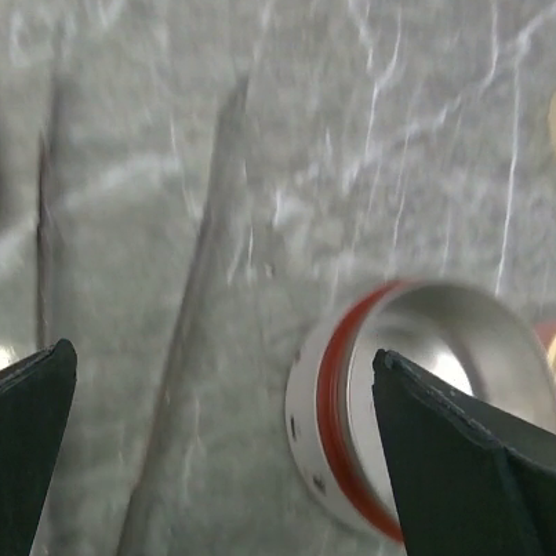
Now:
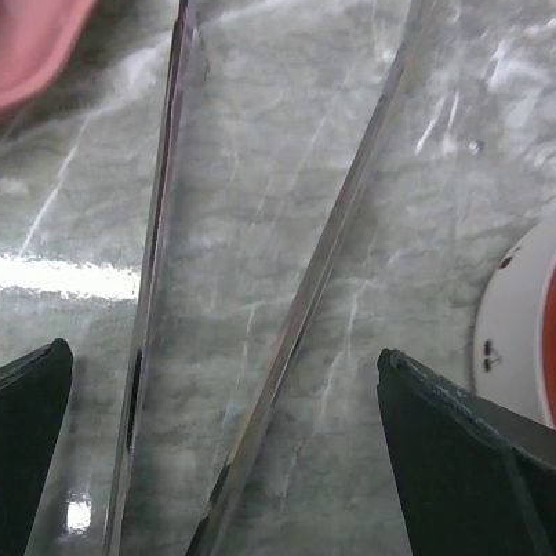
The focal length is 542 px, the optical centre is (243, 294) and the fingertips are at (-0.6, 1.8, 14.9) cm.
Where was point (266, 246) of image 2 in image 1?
[124, 374]
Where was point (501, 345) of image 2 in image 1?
[299, 419]
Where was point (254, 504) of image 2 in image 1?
out of view
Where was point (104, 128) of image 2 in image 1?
out of view
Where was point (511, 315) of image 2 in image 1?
[302, 399]
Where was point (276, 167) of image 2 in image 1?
[124, 311]
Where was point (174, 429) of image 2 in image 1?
[74, 531]
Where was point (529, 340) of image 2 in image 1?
[311, 418]
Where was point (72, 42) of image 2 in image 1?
out of view
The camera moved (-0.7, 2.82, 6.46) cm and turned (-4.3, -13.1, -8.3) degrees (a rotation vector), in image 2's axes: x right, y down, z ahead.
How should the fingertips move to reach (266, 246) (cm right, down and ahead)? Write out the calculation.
Same point in image 1: (124, 374)
Lens distortion: small
Without the rotation = (124, 374) rotated by (4.3, 13.1, 8.3) degrees = (243, 323)
Shift in y = 323 - 246 = 77 px
Pixels from centre = 323 - 294 = 29 px
Depth = (focal length · move down - pixels from centre · move ahead) / shift = (542 · 2.82 - 29 · 6.46) / 77 = (1528.44 - 187.34) / 77 = 1341.1 / 77 = 17.4 cm
Right of the camera = (x - centre x) · depth / focal length = (266 - 243) · 17.4 / 542 = 0.7 cm
Down from the camera = (y - centre y) · depth / focal length = (246 - 294) · 17.4 / 542 = -1.5 cm
Offset = (right, down, depth) - fingertips = (0.7, -1.5, 17.4) - (-0.6, 1.8, 14.9) = (1.3, -3.3, 2.5) cm
Between the fingers? no
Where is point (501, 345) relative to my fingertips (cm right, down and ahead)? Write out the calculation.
Same point in image 1: (299, 419)
Lens distortion: small
Without the rotation = (299, 419) rotated by (4.3, 13.1, 8.3) degrees = (411, 398)
Shift in x = 411 - 501 = -90 px
Pixels from centre = 411 - 243 = 168 px
Depth = (focal length · move right - pixels from centre · move ahead) / shift = (542 · (-0.7) - 168 · 6.46) / (-90) = (-379.4 - 1085.28) / (-90) = -1464.68 / (-90) = 16.3 cm
Right of the camera = (x - centre x) · depth / focal length = (501 - 243) · 16.3 / 542 = 7.8 cm
Down from the camera = (y - centre y) · depth / focal length = (345 - 294) · 16.3 / 542 = 1.5 cm
Offset = (right, down, depth) - fingertips = (7.8, 1.5, 16.3) - (-0.6, 1.8, 14.9) = (8.4, -0.3, 1.4) cm
Between the fingers? no
